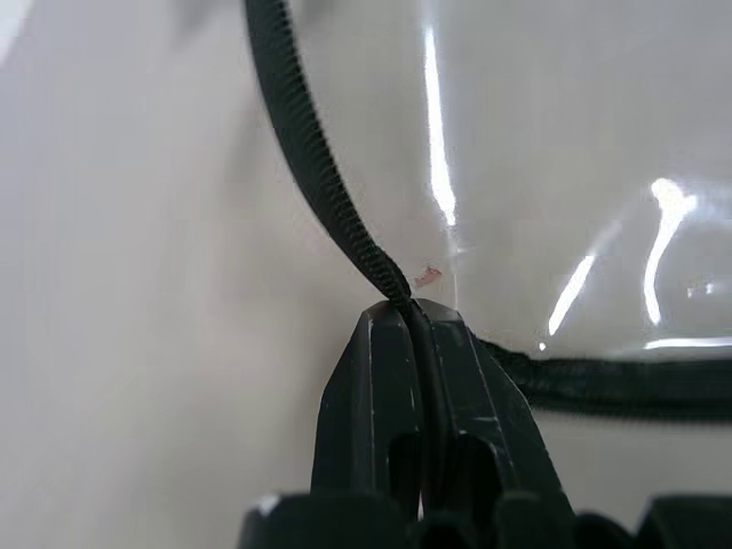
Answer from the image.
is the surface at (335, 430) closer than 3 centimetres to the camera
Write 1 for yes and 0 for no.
0
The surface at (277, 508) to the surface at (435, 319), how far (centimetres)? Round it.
4 centimetres.
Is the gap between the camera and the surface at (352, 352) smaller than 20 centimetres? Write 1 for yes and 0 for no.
1
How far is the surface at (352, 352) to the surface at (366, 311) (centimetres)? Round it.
1 centimetre.
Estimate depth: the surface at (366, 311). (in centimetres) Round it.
8 centimetres.
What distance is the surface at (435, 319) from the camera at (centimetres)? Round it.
8 centimetres.
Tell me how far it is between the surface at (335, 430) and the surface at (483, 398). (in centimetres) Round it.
2 centimetres.
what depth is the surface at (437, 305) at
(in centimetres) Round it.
9 centimetres.
